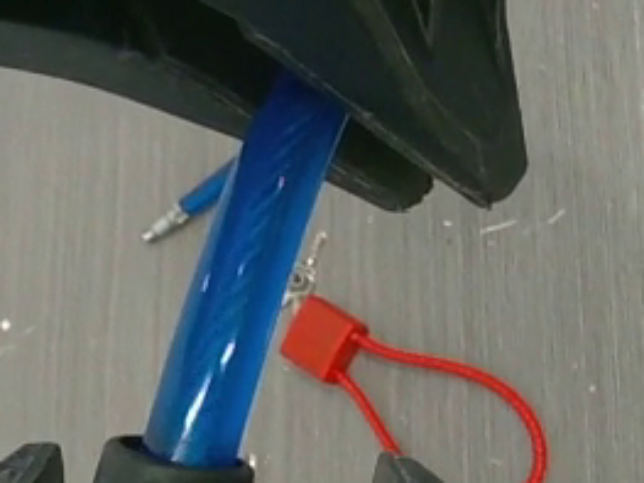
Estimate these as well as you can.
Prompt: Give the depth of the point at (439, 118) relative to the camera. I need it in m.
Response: Around 0.138 m

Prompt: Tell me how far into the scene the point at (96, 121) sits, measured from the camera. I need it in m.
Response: Around 0.608 m

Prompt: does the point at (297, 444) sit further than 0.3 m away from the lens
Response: Yes

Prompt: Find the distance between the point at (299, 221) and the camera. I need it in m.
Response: Around 0.128 m

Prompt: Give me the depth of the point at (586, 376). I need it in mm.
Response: Around 410 mm

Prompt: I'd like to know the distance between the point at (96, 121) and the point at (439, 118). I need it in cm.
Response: Around 50.0 cm

